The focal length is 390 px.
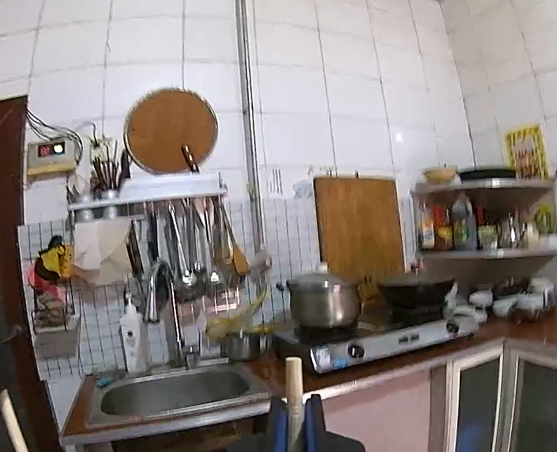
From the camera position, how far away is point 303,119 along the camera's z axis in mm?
1706

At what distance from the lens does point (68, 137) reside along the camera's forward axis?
51.83 inches

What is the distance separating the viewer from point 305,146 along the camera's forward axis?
1.694 metres

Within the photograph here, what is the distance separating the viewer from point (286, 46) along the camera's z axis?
1718mm

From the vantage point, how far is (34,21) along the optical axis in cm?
131.8

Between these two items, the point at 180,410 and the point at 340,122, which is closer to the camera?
the point at 180,410

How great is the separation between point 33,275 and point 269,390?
961mm

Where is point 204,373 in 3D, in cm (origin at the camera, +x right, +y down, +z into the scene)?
(-25.2, 48.7, 122.9)

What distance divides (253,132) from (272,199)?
291 mm

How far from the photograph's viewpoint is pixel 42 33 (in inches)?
52.46

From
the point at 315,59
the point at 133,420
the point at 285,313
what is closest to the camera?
the point at 133,420

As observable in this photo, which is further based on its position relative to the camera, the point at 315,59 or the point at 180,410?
the point at 315,59

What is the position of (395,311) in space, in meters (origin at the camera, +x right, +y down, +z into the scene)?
(0.446, 0.316, 1.420)

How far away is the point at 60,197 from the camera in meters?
1.322

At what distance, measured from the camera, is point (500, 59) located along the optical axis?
71.21 inches

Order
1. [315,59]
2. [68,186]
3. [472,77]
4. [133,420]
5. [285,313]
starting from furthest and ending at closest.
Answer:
[472,77] > [315,59] > [285,313] > [68,186] > [133,420]

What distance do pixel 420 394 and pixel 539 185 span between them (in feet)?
3.744

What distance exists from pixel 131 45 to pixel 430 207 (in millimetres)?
1581

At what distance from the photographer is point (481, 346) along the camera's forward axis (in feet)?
4.011

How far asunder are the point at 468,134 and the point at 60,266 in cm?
216.7

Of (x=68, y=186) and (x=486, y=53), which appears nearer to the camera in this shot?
(x=68, y=186)

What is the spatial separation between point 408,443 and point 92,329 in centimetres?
123.4

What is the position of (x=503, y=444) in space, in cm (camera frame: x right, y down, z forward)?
(92.3, 84.2, 121.1)
